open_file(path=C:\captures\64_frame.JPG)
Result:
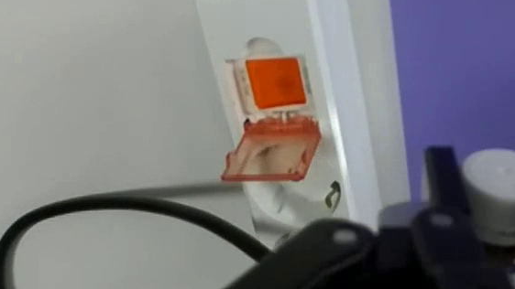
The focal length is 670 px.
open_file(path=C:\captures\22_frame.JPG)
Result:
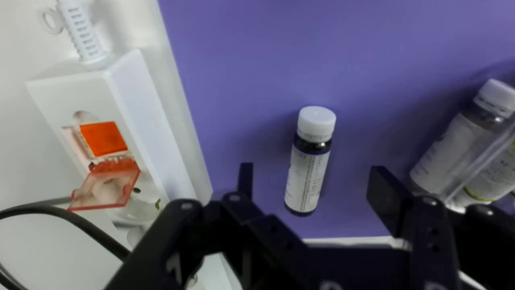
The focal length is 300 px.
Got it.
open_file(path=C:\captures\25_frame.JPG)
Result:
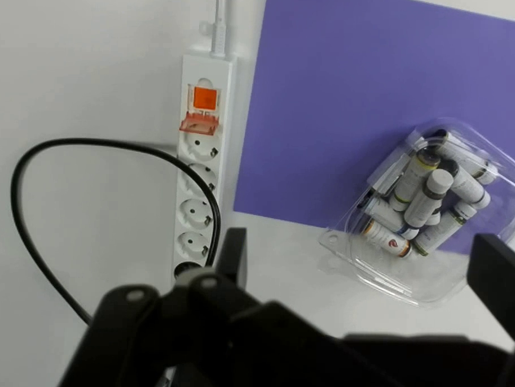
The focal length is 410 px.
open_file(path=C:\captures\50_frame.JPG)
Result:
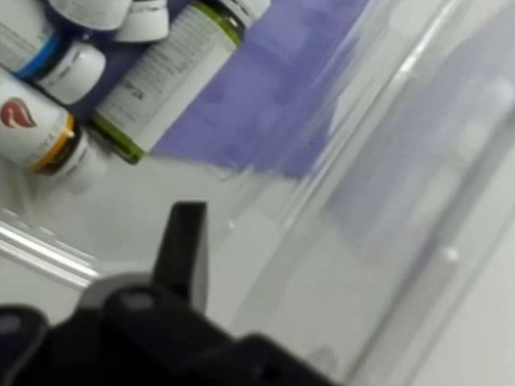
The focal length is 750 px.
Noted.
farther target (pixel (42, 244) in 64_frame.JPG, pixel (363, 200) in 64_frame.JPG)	pixel (42, 244) in 64_frame.JPG
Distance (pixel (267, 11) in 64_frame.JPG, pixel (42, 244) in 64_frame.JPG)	9.3 inches
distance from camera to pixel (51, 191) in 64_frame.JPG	15.4 inches
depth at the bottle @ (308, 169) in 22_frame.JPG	7.5 inches
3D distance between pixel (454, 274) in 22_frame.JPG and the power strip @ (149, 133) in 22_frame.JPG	6.2 inches
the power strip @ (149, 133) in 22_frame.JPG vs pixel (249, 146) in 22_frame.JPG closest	the power strip @ (149, 133) in 22_frame.JPG
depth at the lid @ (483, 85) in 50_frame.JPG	14.3 inches
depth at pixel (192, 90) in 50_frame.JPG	10.5 inches
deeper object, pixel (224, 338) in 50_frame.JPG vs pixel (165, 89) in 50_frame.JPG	pixel (165, 89) in 50_frame.JPG
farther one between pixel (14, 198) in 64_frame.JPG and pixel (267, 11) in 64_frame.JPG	pixel (14, 198) in 64_frame.JPG
